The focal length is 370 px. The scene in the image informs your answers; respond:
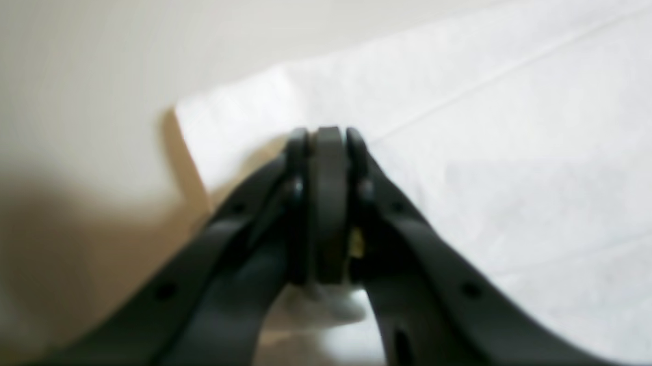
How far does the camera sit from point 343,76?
13.1 cm

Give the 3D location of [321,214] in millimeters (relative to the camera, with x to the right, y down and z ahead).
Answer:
(-1, 8, 98)

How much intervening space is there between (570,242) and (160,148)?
6.06 inches

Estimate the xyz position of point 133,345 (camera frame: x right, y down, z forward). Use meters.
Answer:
(-0.027, 0.023, 0.053)

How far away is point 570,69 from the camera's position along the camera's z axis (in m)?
0.129

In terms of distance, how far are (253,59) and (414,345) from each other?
0.105 meters

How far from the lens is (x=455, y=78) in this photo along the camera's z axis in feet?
0.433

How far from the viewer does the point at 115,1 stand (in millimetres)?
125

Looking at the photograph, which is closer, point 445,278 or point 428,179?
point 445,278

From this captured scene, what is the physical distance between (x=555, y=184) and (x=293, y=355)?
11.8 cm

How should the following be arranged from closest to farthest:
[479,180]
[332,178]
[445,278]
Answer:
[445,278] < [332,178] < [479,180]

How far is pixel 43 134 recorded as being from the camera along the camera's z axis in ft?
0.466

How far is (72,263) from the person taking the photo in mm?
157

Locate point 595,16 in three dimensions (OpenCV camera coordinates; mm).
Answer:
(93, -58, 126)

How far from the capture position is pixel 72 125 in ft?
0.453

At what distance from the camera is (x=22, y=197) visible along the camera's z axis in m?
0.154

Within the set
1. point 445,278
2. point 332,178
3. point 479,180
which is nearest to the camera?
point 445,278

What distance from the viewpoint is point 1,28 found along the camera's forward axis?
0.134 m

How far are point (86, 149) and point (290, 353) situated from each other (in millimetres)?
112

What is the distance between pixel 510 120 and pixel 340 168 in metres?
0.073

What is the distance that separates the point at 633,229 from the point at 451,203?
0.210 ft
